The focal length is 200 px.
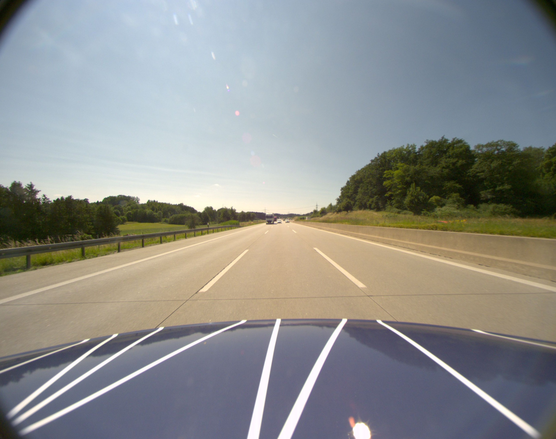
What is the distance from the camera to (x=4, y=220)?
1905 inches

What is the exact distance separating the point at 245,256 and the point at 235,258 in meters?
0.57

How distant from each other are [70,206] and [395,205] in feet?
389

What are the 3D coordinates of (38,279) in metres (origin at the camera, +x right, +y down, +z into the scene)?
(-7.68, 1.83, 6.22)

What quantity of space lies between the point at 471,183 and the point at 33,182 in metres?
143

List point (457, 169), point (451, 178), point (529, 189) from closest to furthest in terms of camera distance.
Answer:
point (529, 189)
point (457, 169)
point (451, 178)

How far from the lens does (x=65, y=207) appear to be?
6263 centimetres

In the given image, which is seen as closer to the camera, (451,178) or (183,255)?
(183,255)

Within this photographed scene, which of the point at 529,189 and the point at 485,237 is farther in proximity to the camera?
the point at 529,189

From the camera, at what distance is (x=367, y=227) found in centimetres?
1360

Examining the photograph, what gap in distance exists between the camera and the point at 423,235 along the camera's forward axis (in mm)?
8334

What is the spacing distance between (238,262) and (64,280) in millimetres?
5215

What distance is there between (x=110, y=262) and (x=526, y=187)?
86.0 metres

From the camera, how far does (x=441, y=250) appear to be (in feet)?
24.1

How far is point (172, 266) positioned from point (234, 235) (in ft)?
44.6

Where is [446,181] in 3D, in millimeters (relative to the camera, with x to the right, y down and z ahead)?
(56513, -13466, 65751)

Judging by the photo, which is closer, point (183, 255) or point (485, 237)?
point (485, 237)

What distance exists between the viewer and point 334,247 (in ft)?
35.5

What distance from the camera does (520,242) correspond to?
502 cm

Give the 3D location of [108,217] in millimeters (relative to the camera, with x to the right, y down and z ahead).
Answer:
(-67980, -1633, 77688)

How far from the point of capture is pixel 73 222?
6576 centimetres

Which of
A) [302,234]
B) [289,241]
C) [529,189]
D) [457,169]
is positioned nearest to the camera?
[289,241]

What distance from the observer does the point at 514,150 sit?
53.6m
